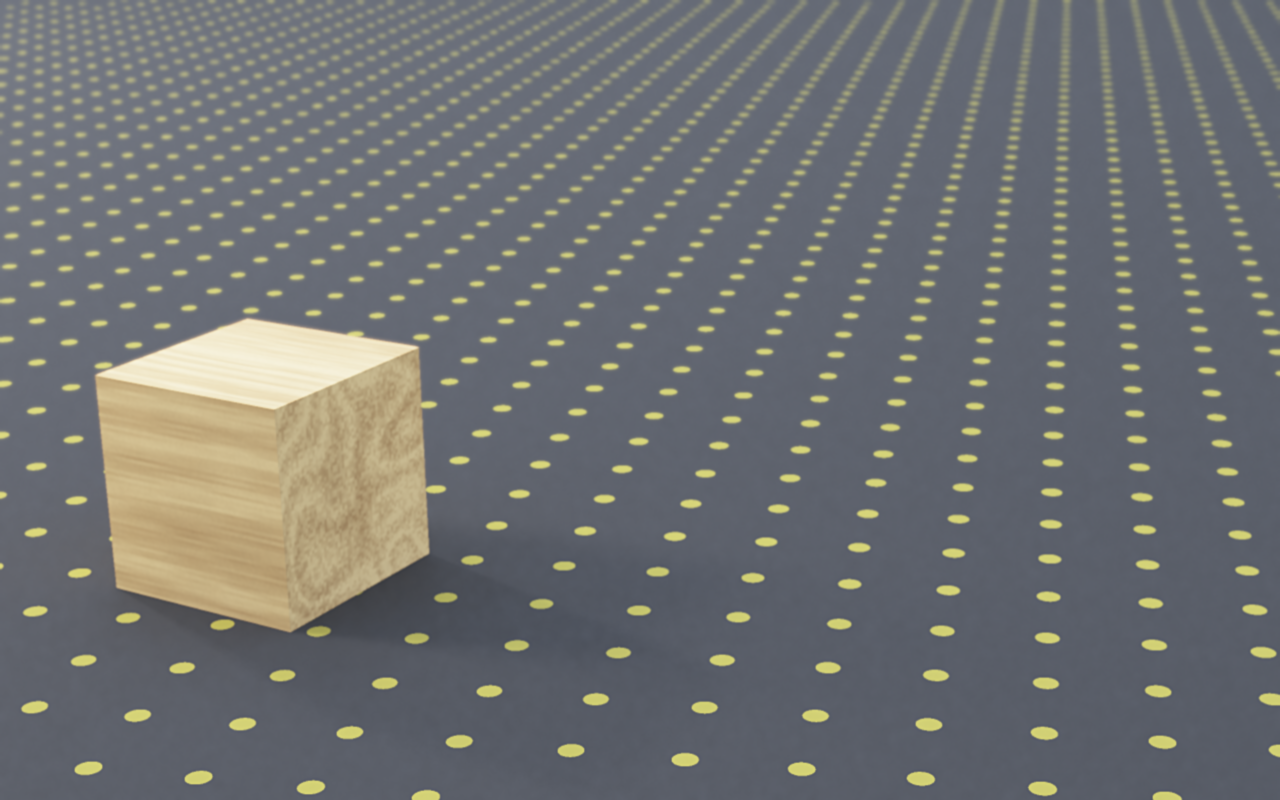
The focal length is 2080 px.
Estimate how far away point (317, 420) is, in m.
0.36
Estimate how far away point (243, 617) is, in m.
0.37
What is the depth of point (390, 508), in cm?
38.3
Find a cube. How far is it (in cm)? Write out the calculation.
Position in the image: (264, 470)
Edge pixels: (106, 483), (424, 467)
Size in the image = √((424 − 106)² + (483 − 467)²) = 318 px
Real size ≈ 5.7 cm
Distance from the camera = focal length × real size ÷ size in the image = 2080 × 5.7 ÷ 318 = 37.3 cm
